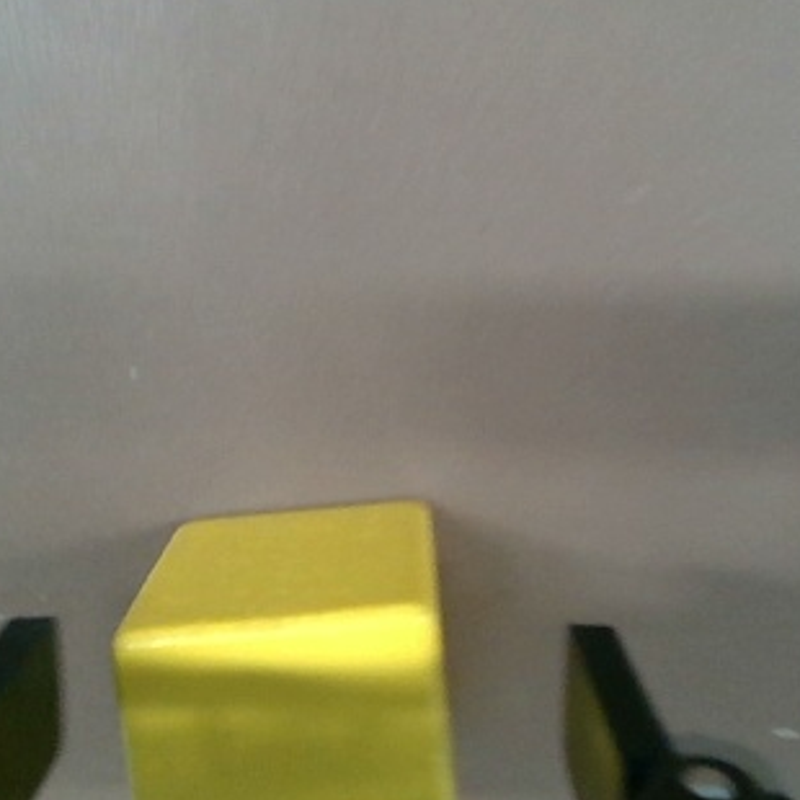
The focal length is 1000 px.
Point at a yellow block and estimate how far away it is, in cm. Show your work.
Pixel: (280, 641)
Edge pixels: (125, 725), (444, 698)
Apparent size = √((444 − 125)² + (725 − 698)²) = 320 px
Physical size ≈ 4.6 cm
Depth = focal length × physical size / apparent size = 1000 × 4.6 / 320 = 14.4 cm
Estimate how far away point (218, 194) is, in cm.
18.6
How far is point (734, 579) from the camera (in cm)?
19.0
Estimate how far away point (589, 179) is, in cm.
18.2
